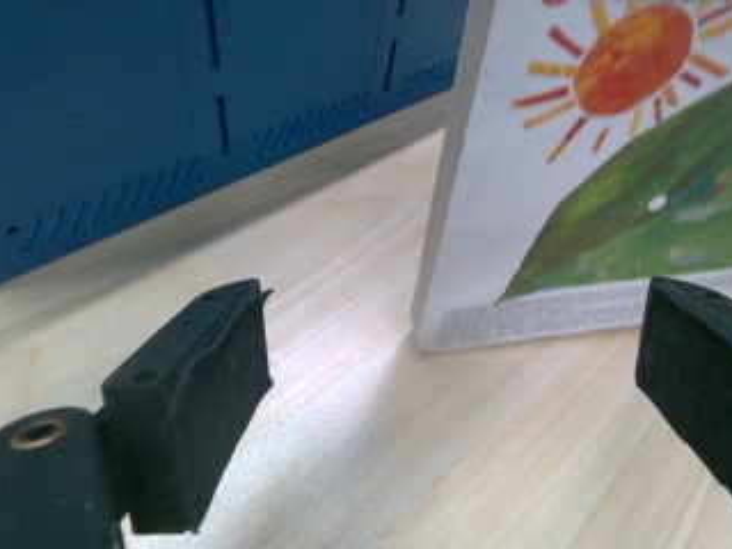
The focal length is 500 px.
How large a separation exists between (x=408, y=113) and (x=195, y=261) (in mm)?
131

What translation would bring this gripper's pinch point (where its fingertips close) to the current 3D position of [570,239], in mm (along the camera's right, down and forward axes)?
(40, -18, 26)

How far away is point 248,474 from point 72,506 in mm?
97

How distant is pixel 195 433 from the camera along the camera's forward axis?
0.227 feet

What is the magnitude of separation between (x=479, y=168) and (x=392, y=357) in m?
0.078

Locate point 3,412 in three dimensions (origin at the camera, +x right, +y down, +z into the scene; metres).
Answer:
(-0.099, 0.038, 0.144)

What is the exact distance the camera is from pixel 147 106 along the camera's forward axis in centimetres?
15.5

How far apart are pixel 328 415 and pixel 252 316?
76 mm

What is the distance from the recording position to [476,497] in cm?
14.5

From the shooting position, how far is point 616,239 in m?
0.142

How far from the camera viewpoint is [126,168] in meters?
0.165

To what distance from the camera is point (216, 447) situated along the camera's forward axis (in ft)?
0.249

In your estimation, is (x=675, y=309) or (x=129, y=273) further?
(x=129, y=273)

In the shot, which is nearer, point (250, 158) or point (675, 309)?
point (675, 309)

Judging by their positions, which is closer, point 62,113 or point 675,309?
point 675,309

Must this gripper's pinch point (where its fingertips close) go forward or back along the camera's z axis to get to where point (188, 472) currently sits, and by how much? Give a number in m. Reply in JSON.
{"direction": "back", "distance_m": 0.045}

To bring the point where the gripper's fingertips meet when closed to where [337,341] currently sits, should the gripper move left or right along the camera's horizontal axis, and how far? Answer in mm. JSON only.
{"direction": "left", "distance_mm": 28}

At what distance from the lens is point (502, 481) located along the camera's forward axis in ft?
0.486

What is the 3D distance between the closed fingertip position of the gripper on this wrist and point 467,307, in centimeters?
4.2

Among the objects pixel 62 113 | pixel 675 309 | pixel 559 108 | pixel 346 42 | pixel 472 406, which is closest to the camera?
pixel 675 309

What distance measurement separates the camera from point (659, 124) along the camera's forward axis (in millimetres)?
113

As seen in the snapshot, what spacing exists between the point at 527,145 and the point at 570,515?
0.111m

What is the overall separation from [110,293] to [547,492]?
0.502 feet

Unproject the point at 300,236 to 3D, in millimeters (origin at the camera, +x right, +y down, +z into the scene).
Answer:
(-25, -14, 193)

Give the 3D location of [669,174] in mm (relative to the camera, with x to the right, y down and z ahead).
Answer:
(81, -27, 126)

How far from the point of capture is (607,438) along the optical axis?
160 millimetres

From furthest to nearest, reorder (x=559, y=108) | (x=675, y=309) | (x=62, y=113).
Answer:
(x=62, y=113), (x=559, y=108), (x=675, y=309)
